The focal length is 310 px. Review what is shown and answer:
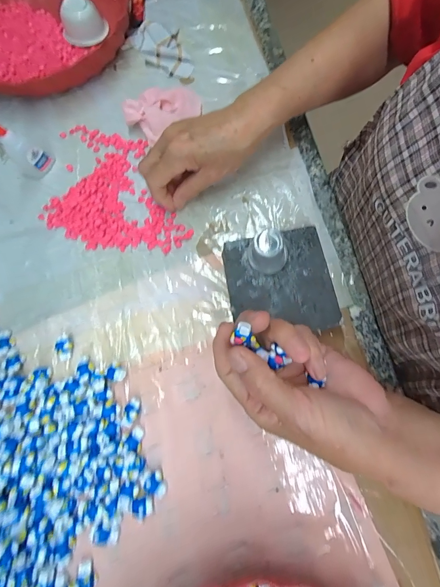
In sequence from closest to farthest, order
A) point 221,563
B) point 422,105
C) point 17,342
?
point 422,105 → point 221,563 → point 17,342

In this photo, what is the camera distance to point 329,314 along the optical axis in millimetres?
286

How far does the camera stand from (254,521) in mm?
288

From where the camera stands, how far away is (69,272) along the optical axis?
0.346 m

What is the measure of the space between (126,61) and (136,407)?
0.423 metres

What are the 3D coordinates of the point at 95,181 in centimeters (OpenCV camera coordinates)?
(-13.9, -13.2, 35.3)

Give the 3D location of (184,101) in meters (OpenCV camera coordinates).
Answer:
(-0.044, -0.240, 0.353)

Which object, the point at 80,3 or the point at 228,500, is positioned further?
the point at 80,3

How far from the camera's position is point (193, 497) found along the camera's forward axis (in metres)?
0.298

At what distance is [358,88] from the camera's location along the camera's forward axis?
12.16 inches

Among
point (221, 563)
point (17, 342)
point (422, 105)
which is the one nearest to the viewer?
point (422, 105)

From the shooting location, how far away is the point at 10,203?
1.213 ft

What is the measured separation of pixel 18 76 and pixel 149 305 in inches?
14.34

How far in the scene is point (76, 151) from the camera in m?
0.369

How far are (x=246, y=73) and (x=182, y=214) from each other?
214mm

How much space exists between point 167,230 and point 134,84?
223mm

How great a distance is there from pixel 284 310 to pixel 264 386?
0.322 ft

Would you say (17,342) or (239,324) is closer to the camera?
(239,324)

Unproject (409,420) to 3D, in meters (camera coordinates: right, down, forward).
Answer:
(0.130, 0.082, 0.220)

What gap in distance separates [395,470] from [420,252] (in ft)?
0.460

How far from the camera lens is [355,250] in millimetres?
313

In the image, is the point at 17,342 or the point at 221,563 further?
the point at 17,342

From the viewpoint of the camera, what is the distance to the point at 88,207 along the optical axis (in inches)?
13.58
